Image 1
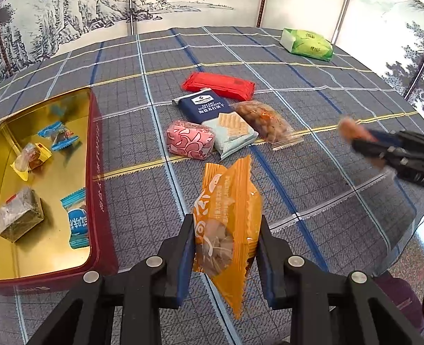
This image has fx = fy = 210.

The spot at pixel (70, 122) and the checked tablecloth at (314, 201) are 13.6in apart.
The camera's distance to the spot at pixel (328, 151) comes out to 10.4in.
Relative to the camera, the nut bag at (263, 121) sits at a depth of 10.4in.
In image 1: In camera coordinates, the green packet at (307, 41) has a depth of 17.7in.
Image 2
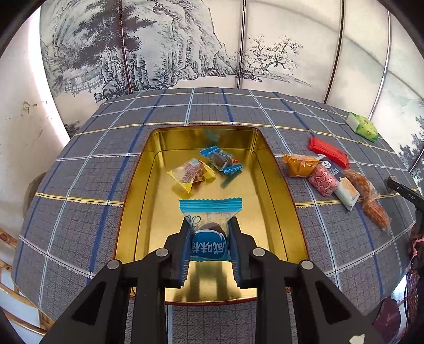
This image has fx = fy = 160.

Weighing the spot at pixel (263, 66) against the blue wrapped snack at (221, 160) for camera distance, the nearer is the blue wrapped snack at (221, 160).
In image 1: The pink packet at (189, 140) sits 8.7in from the camera.
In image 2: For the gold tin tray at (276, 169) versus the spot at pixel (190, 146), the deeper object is the spot at pixel (190, 146).
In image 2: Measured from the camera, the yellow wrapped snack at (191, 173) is 8.6in away.
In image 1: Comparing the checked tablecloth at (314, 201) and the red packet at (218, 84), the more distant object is the red packet.
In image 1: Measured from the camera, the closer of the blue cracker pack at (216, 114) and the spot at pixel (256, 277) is the spot at pixel (256, 277).
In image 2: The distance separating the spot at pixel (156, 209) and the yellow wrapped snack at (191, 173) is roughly 2.6in.
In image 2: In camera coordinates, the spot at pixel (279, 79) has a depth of 23.9in.
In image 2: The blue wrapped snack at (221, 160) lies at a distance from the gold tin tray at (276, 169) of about 3.2in.
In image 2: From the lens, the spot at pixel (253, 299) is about 3.9in away.
